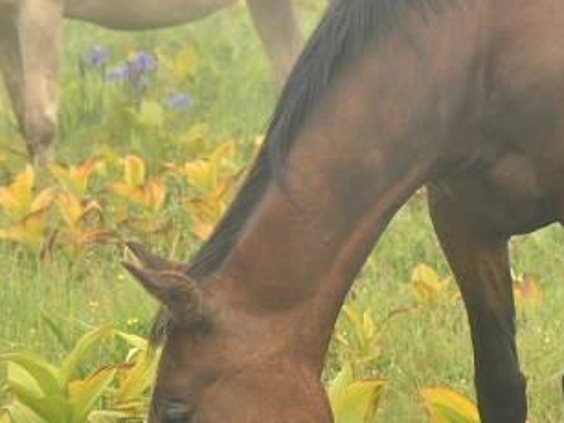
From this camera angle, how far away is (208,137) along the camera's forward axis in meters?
15.4

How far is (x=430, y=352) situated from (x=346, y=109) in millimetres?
4065

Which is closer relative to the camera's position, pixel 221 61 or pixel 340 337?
pixel 340 337

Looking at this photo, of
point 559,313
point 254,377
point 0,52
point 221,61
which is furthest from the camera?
point 221,61

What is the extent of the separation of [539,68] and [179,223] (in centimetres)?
593

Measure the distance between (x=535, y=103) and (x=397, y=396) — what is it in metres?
3.24

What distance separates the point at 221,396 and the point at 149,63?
10303 millimetres

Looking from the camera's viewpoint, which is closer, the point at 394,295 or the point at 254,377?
the point at 254,377

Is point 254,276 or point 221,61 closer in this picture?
point 254,276

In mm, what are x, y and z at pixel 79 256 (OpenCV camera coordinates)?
(-751, 167, 11453)

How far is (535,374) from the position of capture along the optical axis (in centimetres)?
1006

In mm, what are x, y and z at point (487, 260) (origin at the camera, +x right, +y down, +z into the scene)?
(491, 116, 7340)

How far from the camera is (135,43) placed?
2106 centimetres

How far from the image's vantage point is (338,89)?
629cm

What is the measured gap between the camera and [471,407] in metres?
8.20

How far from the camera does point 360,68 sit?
20.7 ft

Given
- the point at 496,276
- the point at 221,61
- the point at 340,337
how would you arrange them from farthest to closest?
the point at 221,61
the point at 340,337
the point at 496,276

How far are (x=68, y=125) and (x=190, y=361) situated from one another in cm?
994

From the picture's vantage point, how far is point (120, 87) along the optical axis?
16.4 metres

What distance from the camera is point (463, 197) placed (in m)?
6.96

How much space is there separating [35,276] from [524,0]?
4.72m

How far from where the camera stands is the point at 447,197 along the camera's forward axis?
7.25 meters

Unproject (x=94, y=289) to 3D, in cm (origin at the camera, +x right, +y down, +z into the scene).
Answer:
(-66, 27, 1083)
